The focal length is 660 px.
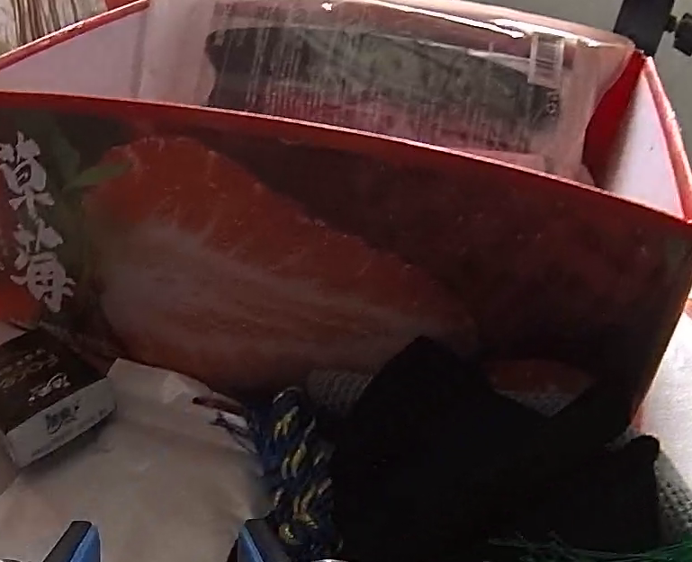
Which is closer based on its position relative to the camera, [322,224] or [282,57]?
[322,224]

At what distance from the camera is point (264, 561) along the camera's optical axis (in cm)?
10.7

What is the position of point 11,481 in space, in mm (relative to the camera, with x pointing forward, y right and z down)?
(234, -131, 79)

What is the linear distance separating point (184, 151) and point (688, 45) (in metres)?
0.762

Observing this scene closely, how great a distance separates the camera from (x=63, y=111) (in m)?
0.227

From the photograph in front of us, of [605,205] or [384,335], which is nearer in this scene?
[605,205]

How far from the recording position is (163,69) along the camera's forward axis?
0.400 metres

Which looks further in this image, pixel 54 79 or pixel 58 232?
pixel 54 79

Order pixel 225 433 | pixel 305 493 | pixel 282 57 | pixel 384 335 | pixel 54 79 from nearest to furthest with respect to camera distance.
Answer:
pixel 305 493
pixel 384 335
pixel 225 433
pixel 54 79
pixel 282 57

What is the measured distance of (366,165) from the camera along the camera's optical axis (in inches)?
7.80

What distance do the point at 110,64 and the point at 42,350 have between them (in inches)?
7.50

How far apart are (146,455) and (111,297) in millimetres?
71

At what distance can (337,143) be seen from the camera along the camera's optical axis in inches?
7.79

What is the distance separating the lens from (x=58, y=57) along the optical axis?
0.328m

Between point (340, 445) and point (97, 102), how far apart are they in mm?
144

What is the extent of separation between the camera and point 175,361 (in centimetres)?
27.9

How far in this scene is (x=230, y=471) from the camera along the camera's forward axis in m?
0.240

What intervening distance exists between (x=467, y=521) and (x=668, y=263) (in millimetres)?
96

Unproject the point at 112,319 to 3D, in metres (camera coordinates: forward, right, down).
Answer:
(0.279, -0.100, 0.016)

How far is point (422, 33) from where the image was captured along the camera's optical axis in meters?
0.368

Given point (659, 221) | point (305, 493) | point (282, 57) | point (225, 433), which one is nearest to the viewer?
point (659, 221)

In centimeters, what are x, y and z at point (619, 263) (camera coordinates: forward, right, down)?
(18.3, 8.0, -0.7)

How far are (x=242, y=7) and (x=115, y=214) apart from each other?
0.710ft
